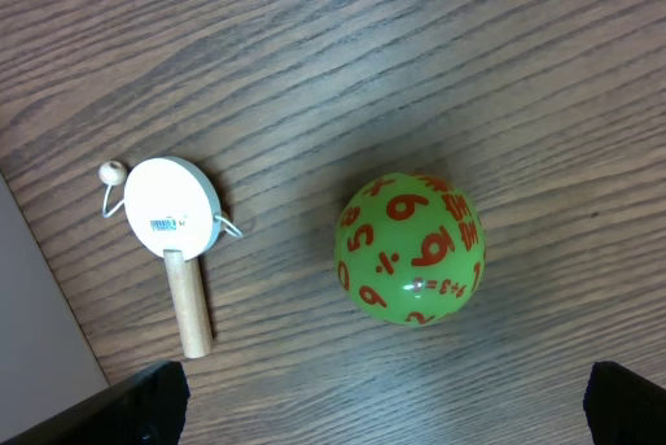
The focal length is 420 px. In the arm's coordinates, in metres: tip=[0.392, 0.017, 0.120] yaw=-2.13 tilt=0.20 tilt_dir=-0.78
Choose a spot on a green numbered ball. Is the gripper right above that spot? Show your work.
Green numbered ball: pixel (411, 234)
Going straight down, the gripper lands at: (372, 285)
Error right in the picture ≈ 0.013 m
Error up in the picture ≈ 0.020 m
Picture right, in the arm's axes = (cos(yaw), sin(yaw)) = (cos(-2.13), sin(-2.13)) = (-0.531, -0.848)
Picture up, in the arm's axes = (-sin(yaw), cos(yaw)) = (0.848, -0.531)
Move = error right × picture right + error up × picture up = 0.013 × (-0.531, -0.848) + 0.020 × (0.848, -0.531) = (0.010, -0.022) m
Target = tip + move = (0.392, 0.017) + (0.010, -0.022) = (0.402, -0.005) m
Distance to move = √(0.010² + (-0.022)²) = 0.024 m
Lined up (within 0.02 m)? 0.024 ≥ 0.02, so no
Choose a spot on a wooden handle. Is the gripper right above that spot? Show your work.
Wooden handle: pixel (183, 270)
Going straight down, the gripper lands at: (372, 285)
Error right in the picture ≈ -0.092 m
Error up in the picture ≈ -0.011 m, after correcting for the viewing angle (in raw pixels, the point is above the landing spot)
Picture right, in the arm's axes = (cos(yaw), sin(yaw)) = (cos(-2.13), sin(-2.13)) = (-0.531, -0.848)
Picture up, in the arm's axes = (-sin(yaw), cos(yaw)) = (0.848, -0.531)
Move = error right × picture right + error up × picture up = -0.092 × (-0.531, -0.848) + (-0.011) × (0.848, -0.531) = (0.040, 0.084) m
Target = tip + move = (0.392, 0.017) + (0.040, 0.084) = (0.432, 0.101) m
Distance to move = √(0.040² + 0.084²) = 0.093 m
Lined up (within 0.02 m)? 0.093 ≥ 0.02, so no
